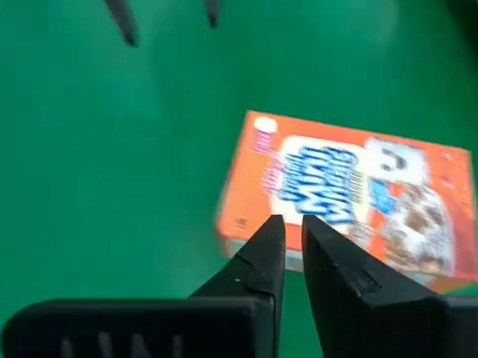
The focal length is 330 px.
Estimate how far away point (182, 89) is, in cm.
24.0
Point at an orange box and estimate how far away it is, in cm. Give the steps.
Location: (382, 184)
Edges: (227, 182), (476, 226)
Apparent size = √((476 − 227)² + (226 − 182)²) = 253 px
Real size ≈ 12.0 cm
Depth = focal length × real size ÷ apparent size = 330 × 12.0 ÷ 253 = 15.7 cm
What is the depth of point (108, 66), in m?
0.247
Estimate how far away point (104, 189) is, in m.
0.197
